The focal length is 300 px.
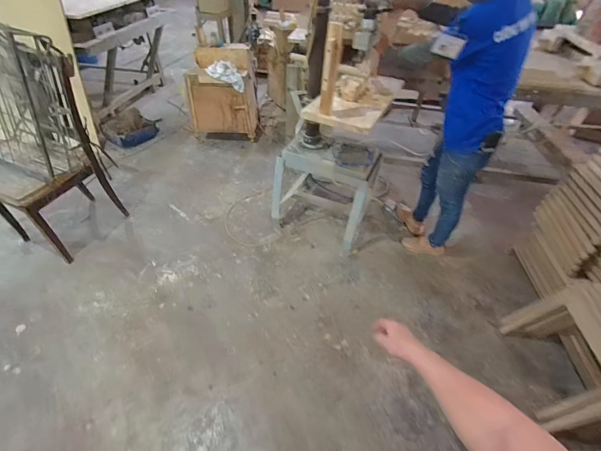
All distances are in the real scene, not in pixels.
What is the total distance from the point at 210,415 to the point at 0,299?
132.4cm

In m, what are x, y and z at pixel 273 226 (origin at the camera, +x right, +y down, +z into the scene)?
(-0.179, 0.004, 1.959)

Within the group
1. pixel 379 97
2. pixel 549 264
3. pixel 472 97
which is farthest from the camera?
pixel 549 264

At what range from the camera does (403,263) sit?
1778 mm

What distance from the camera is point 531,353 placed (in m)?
1.401

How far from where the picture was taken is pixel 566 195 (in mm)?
1458

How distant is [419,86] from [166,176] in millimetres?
2000

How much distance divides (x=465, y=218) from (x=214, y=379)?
1809 mm

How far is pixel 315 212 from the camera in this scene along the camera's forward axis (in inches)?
83.02

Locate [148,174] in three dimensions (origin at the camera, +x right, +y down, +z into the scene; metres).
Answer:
(-1.219, -0.408, 2.370)

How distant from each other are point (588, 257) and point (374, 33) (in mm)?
1368

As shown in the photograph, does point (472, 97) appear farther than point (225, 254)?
No

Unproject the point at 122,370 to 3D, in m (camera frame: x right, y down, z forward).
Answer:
(-0.806, 0.655, 1.335)

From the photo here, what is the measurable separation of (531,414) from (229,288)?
4.950 feet

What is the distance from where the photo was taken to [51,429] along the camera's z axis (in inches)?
45.35

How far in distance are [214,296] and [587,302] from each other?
165.2 centimetres

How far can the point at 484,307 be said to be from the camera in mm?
1632

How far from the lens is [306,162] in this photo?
1.650 meters

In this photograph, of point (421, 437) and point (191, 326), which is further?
point (191, 326)

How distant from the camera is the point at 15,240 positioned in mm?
1846

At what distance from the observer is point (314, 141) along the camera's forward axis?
1693 mm

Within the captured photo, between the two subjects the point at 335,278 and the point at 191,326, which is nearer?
the point at 191,326

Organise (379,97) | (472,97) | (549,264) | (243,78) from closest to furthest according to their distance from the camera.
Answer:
(472,97) < (379,97) < (549,264) < (243,78)
